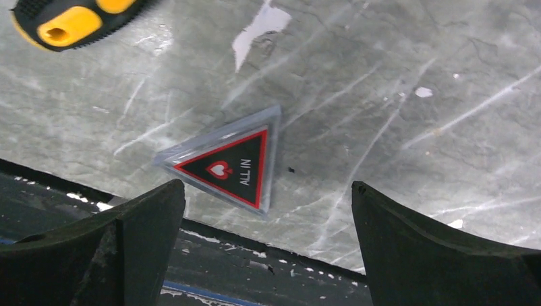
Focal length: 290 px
- Need depth of the spot at pixel 200,100 from the camera. (Unit: cm)
= 14.0
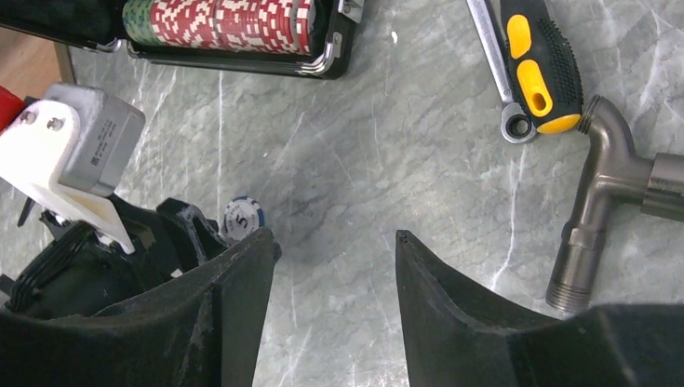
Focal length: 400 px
- Need depth of the spot at pixel 342,175 from the camera. (Unit: cm)
= 28.1
